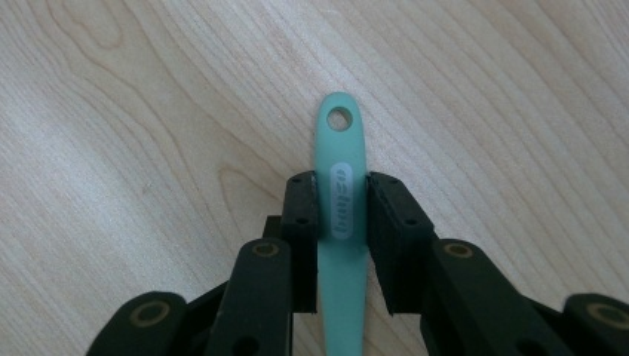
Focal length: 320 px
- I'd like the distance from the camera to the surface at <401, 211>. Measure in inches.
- Close to 3.0 inches.
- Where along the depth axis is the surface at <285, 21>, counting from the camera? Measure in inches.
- It's roughly 4.2 inches from the lens.
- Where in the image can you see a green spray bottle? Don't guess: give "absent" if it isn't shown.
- absent
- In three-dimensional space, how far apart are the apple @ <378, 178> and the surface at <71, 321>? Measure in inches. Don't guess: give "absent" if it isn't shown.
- absent
